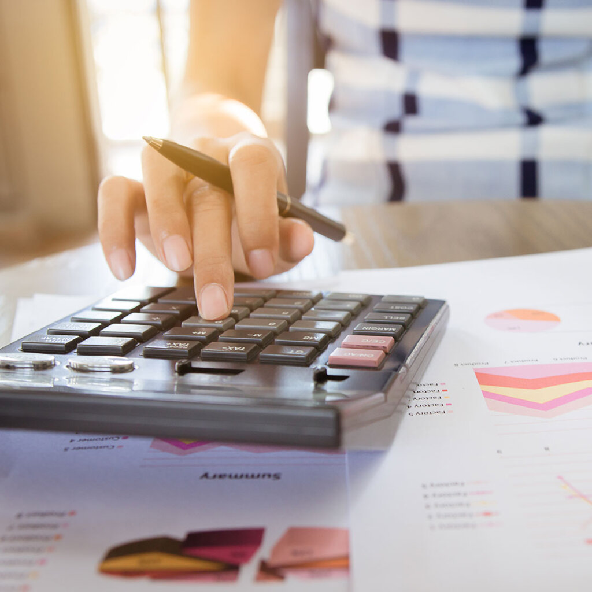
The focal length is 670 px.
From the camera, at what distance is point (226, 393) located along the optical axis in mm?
234

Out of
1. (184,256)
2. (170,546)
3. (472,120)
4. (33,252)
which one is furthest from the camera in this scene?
(33,252)

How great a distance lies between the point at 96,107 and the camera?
270 cm

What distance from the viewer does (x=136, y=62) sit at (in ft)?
10.2

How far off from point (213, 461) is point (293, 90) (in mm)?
744

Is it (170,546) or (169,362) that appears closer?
(170,546)

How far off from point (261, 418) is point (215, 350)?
0.08 meters

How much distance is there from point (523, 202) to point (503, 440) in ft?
1.88

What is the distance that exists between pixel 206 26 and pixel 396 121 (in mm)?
282

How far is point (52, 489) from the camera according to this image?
242mm

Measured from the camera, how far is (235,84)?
0.88 metres

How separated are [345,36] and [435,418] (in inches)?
27.0

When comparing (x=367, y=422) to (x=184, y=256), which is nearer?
(x=367, y=422)

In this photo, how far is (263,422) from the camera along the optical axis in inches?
8.4

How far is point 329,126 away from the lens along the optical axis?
2.94 ft

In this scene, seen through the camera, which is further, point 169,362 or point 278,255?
point 278,255

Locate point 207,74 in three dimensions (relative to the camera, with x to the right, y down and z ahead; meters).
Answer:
(-0.11, -0.28, 0.84)

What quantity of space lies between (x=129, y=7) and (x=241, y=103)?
2.54 meters

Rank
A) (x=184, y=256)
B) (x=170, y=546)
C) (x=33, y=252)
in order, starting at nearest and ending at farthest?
(x=170, y=546)
(x=184, y=256)
(x=33, y=252)

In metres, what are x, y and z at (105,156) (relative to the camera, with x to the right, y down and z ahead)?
(-0.81, -0.59, 2.81)

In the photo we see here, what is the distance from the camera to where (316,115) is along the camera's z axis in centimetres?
343

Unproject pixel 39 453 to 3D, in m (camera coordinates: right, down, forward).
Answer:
(-0.10, 0.06, 0.27)

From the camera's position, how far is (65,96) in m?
2.60
